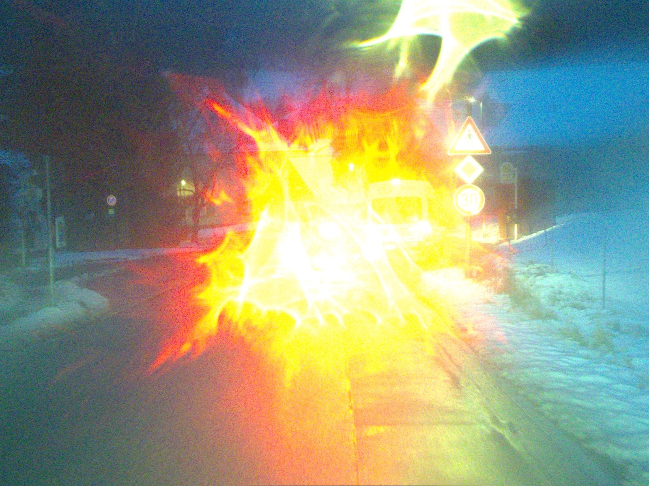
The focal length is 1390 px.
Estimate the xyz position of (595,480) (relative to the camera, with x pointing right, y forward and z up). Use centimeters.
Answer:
(161, 823, -140)

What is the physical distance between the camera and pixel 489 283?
87.5ft

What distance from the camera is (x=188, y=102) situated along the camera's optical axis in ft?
206

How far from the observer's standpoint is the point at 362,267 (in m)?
21.8

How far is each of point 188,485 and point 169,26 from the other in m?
52.5

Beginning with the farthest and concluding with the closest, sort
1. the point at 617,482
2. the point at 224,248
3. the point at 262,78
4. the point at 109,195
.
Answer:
1. the point at 262,78
2. the point at 109,195
3. the point at 224,248
4. the point at 617,482

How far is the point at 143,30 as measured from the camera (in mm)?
61563

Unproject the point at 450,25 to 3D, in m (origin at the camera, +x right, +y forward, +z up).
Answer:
(2.40, 26.60, 4.15)

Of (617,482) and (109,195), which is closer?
(617,482)

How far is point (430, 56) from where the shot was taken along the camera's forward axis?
1045 inches

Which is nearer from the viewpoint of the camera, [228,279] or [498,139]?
[228,279]

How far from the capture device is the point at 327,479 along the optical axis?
26.6ft

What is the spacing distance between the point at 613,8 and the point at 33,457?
4.64 m

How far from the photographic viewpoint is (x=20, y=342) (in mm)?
18262

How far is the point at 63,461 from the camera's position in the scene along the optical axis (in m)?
8.93

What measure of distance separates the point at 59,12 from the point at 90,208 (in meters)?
28.1

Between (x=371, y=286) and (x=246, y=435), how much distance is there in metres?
12.2

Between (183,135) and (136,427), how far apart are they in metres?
64.9

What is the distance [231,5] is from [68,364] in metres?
49.3

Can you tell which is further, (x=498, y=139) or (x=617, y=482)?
(x=498, y=139)

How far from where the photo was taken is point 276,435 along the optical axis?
9856mm

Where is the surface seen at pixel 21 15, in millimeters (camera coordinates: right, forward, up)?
(-6414, 29496, 4791)

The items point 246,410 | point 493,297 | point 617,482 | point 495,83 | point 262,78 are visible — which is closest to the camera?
point 617,482
